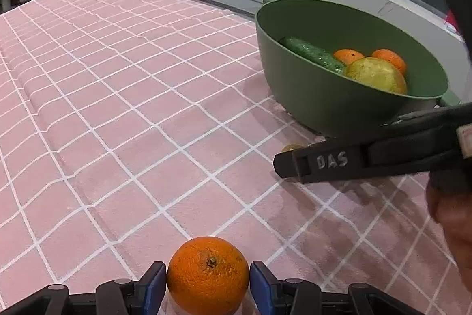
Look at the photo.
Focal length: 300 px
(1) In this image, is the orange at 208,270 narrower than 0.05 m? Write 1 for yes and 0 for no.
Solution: 1
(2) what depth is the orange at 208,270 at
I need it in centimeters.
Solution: ~13.9 cm.
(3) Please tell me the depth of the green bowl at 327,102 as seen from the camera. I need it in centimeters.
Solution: ~21.0 cm.
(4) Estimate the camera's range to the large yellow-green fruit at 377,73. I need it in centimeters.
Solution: ~20.0 cm.
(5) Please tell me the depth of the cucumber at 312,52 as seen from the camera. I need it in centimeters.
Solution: ~27.9 cm.
